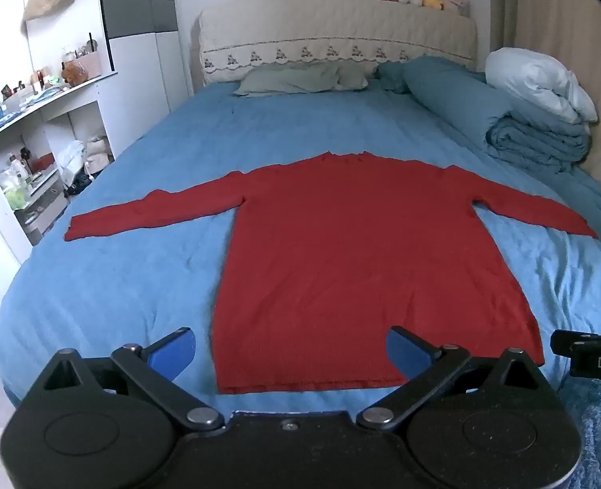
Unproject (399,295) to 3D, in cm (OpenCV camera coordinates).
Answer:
(13.1, 6.6, 36.5)

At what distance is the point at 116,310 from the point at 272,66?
1.552 m

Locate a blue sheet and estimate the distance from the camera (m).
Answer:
[134, 297], 0.376 m

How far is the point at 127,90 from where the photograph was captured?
0.992 metres

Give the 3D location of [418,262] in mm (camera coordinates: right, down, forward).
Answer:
(175, 25, 409)

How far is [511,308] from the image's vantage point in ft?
1.070

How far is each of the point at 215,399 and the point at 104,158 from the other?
1.136 meters

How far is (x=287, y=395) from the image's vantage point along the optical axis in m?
0.273

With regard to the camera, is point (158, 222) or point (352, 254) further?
point (158, 222)

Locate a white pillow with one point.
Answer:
(540, 81)

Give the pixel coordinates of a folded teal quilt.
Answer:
(533, 132)

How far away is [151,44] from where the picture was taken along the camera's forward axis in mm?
1132

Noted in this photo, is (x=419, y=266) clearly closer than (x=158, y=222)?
Yes

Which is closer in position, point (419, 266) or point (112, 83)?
point (419, 266)

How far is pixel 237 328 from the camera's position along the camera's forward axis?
335 millimetres

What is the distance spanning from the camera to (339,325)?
0.335 metres

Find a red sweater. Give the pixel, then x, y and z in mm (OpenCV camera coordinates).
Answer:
[357,257], at (83, 18, 421)

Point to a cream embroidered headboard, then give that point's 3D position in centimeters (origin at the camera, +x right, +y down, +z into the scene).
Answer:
(334,38), at (20.9, -124.0, 143.4)

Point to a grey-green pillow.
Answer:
[294,79]

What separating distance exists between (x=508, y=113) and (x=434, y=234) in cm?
55.8

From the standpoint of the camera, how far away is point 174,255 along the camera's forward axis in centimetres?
44.5

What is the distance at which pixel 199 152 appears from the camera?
0.772 m

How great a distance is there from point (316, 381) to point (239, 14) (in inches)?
76.03
